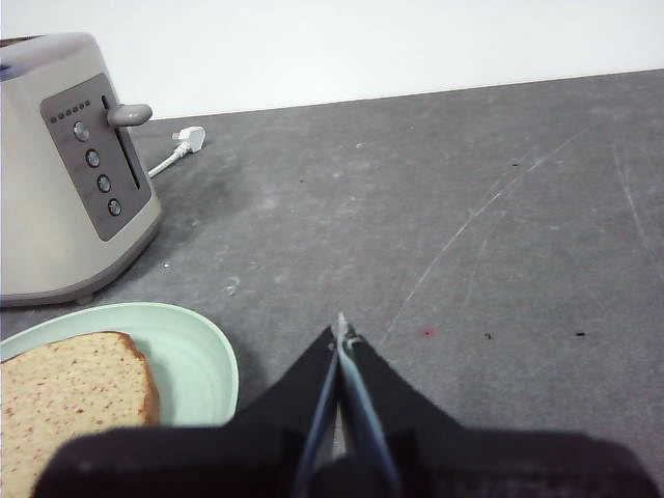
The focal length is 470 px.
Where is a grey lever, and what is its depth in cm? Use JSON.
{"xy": [135, 114], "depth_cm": 36.6}
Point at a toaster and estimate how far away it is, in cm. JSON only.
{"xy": [81, 210], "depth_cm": 34.5}
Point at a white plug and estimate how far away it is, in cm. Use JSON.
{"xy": [190, 137], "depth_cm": 64.8}
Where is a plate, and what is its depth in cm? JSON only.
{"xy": [188, 352], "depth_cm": 30.4}
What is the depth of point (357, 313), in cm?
32.5
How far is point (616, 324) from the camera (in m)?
0.285
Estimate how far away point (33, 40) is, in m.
0.342
